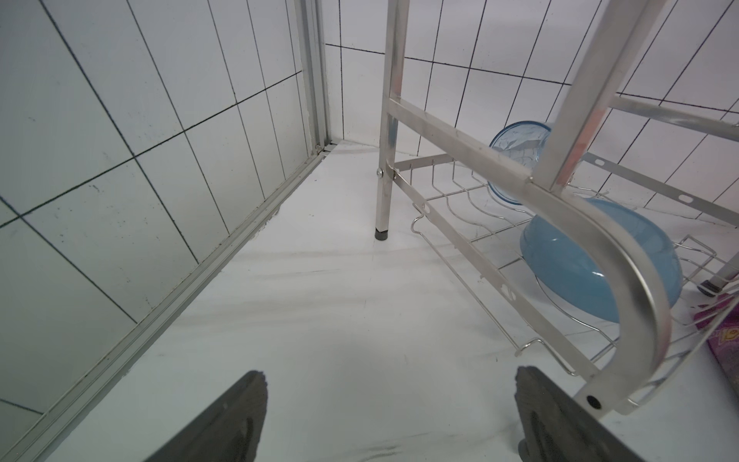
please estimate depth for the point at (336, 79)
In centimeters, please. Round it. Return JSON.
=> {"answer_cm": 46}
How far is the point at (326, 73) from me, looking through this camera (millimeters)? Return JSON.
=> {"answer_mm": 453}
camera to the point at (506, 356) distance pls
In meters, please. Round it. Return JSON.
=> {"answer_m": 0.23}
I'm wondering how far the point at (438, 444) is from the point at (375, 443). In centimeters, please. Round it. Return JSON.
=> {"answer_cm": 4}
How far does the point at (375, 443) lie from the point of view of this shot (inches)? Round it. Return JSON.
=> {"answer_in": 7}
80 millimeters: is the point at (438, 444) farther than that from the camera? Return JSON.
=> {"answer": true}
